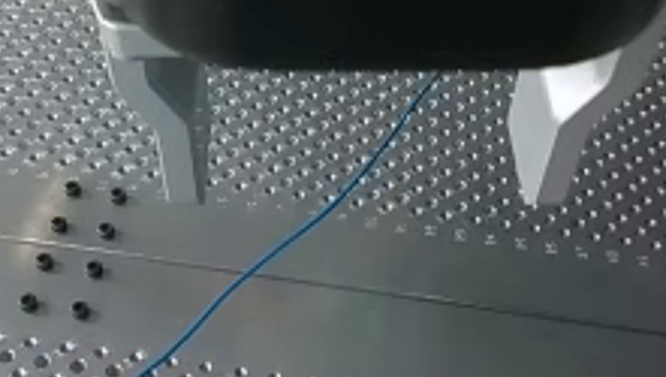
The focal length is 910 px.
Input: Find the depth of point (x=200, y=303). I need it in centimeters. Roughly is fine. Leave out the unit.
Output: 55
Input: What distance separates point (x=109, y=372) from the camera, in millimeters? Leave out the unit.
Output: 515
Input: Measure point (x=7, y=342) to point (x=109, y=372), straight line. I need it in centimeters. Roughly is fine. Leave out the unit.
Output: 6
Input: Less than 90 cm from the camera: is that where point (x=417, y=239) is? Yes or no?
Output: Yes
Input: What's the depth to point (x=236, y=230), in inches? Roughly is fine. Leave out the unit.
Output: 23
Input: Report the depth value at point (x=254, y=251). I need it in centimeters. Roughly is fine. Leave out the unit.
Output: 58
